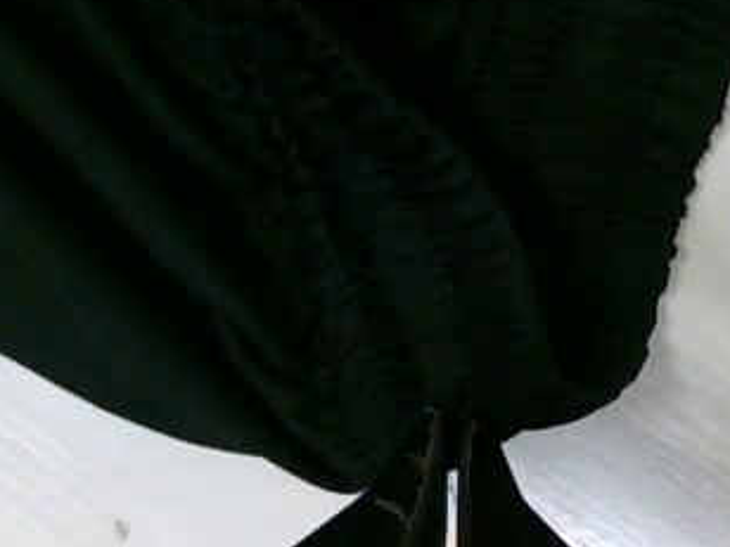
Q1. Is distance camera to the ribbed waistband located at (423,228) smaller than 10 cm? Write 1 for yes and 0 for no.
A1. 0

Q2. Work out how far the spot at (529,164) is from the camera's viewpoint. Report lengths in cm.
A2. 16.3 cm.

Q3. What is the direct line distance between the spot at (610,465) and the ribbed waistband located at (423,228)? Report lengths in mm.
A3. 60 mm.

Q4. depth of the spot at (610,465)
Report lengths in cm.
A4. 17.7 cm.

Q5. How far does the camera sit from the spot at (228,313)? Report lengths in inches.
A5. 7.0 in.

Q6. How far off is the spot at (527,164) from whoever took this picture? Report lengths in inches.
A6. 6.4 in.

